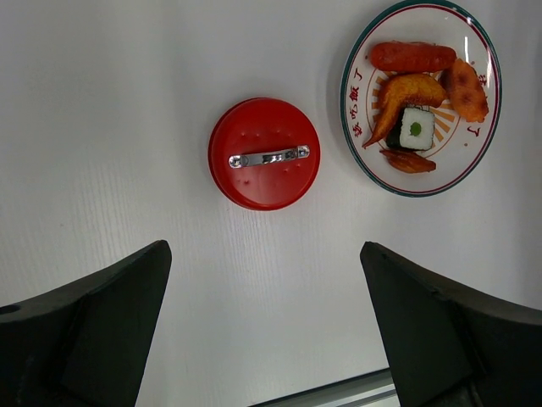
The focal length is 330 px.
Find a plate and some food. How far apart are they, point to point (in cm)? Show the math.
Plate: pixel (435, 21), depth ≈ 33.6 cm
Food: pixel (394, 55), depth ≈ 31.3 cm
Gap in the image plane ≈ 7.0 cm
Depth gap = 33.6 - 31.3 = 2.3 cm
Straight-line distance = √(gap in the image plane² + depth gap²) = √(7.0² + 2.3²) = 7.4 cm
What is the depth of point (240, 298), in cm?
35.0
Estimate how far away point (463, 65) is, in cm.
34.9
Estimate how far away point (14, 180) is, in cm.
27.6
